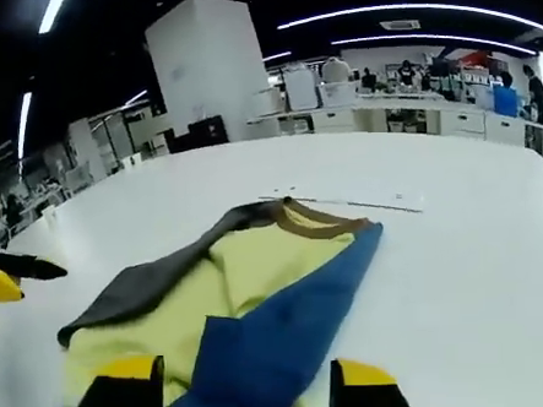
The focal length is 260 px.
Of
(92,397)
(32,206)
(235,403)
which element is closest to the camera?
(92,397)

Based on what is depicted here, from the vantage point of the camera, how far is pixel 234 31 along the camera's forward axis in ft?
9.390

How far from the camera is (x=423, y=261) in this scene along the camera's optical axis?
0.796ft

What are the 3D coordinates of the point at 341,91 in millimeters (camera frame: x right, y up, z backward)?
(659, 1048, -2185)

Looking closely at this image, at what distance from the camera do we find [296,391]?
0.125 meters

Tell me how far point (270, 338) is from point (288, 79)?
2577 millimetres

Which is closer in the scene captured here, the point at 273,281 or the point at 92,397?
the point at 92,397

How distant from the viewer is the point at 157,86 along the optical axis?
3187 mm

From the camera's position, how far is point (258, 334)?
16.0 centimetres

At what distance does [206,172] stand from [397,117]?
4.418 meters

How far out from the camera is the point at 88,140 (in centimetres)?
465.8

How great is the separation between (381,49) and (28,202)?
8.344 metres

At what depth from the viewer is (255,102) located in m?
2.652

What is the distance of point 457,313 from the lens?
0.171 m

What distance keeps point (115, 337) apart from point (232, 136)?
2863 millimetres

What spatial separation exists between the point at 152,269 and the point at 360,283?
0.262m

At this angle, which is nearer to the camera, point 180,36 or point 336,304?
point 336,304

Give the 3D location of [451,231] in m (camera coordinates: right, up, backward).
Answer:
(0.238, -0.027, -0.279)

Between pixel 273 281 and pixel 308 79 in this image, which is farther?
pixel 308 79

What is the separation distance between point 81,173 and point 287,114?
12.974ft

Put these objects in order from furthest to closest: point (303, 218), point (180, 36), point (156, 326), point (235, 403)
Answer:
point (180, 36) > point (303, 218) > point (156, 326) > point (235, 403)

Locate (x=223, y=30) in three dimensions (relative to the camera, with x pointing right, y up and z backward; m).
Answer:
(-0.524, 2.241, -2.721)

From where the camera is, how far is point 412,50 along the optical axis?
4.629m
